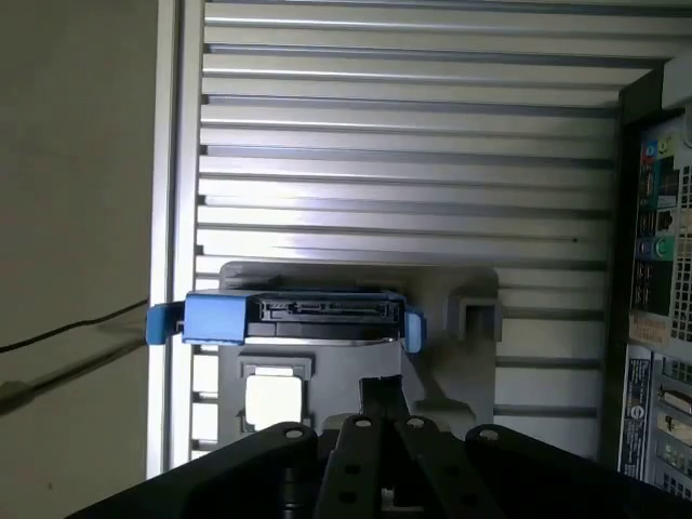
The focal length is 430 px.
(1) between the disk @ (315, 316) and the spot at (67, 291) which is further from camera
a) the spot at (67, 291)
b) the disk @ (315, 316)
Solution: a
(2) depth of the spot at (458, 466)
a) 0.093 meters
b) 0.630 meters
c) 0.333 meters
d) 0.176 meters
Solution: a
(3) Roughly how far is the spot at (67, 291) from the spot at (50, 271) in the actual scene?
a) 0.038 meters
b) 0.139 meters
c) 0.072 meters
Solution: c
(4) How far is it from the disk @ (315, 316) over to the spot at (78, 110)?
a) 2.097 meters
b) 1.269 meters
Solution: b
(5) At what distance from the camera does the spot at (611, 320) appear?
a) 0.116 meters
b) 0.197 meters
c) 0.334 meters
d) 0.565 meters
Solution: c
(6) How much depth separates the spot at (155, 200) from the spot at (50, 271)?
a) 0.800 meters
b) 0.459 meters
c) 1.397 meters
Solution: a
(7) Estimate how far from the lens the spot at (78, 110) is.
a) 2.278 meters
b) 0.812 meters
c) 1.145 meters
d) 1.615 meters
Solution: c
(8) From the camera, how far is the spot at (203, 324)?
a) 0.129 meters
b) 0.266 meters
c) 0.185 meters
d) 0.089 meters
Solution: c
